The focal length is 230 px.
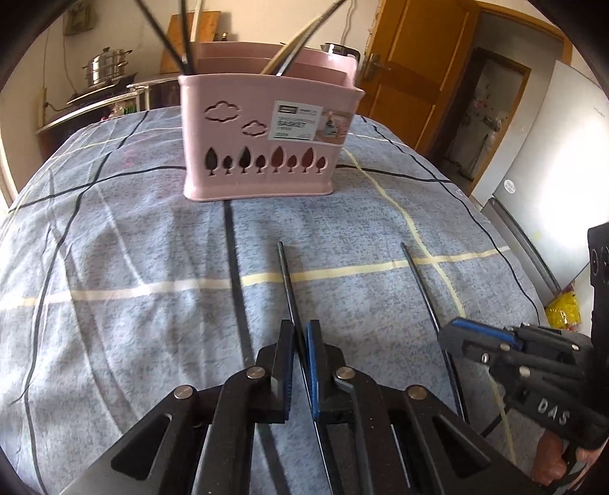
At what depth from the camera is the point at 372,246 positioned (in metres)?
0.188

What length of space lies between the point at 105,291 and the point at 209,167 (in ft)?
0.414

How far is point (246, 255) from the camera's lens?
156mm

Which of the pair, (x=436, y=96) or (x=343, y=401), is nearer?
(x=343, y=401)

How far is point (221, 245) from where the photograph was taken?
158 mm

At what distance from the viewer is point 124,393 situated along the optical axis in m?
0.083

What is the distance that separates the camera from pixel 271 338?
4.89 inches

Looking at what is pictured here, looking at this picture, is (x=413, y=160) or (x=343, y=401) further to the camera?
(x=413, y=160)

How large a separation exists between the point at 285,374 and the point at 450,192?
0.383 metres

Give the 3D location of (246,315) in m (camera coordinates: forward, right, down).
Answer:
(0.130, -0.032, 0.028)

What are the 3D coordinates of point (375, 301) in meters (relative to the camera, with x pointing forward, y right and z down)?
(0.154, 0.051, 0.024)

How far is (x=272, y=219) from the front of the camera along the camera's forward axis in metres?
0.184

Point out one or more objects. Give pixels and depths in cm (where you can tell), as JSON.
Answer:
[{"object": "blue plaid tablecloth", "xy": [133, 236], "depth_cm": 14.4}, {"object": "pink utensil basket", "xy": [263, 137], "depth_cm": 16.4}, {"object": "black chopstick", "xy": [286, 277], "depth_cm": 15.1}, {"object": "wooden door", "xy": [418, 72]}, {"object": "white fridge", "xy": [551, 152]}, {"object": "steel pot", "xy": [106, 68]}]

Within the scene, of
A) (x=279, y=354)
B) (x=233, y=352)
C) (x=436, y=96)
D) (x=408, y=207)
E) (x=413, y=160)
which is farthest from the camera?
(x=436, y=96)

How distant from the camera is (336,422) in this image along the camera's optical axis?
0.066 meters

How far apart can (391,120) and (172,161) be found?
61.18 inches

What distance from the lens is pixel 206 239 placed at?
0.158 meters

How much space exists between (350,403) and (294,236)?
131 mm
